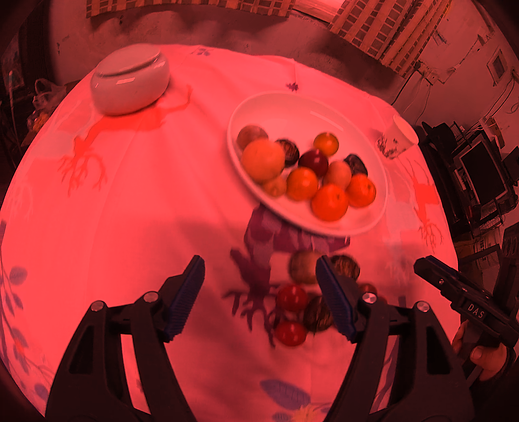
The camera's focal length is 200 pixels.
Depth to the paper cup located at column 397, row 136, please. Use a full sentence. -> From the lens, the paper cup located at column 397, row 136 is about 29 centimeters away.
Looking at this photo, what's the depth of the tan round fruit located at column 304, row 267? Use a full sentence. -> Looking through the camera, the tan round fruit located at column 304, row 267 is about 19 centimeters away.
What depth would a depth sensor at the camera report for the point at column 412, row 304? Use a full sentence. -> The point at column 412, row 304 sits 22 centimeters from the camera.
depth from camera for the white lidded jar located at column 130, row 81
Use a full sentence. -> The photo places the white lidded jar located at column 130, row 81 at a depth of 19 centimeters.
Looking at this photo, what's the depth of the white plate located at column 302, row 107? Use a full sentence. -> The estimated depth of the white plate located at column 302, row 107 from the camera is 31 centimeters.
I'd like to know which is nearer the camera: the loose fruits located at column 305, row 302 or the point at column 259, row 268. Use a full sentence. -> In the depth comparison of the loose fruits located at column 305, row 302 and the point at column 259, row 268, the closer one is the loose fruits located at column 305, row 302.
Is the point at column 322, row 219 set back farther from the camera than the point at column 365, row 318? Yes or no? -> Yes
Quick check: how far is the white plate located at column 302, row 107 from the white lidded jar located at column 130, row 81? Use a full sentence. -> In the real scene, the white plate located at column 302, row 107 and the white lidded jar located at column 130, row 81 are separated by 28 centimeters, point to point.
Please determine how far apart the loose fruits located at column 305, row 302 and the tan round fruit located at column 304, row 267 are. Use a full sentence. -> From the loose fruits located at column 305, row 302 to the tan round fruit located at column 304, row 267 it is 4 centimeters.
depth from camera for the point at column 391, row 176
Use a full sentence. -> From where the picture was taken, the point at column 391, row 176 is about 33 centimeters away.
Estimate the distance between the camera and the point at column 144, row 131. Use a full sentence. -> Measured from the camera, the point at column 144, row 131 is 23 centimeters away.
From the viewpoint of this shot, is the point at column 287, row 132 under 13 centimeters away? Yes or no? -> No
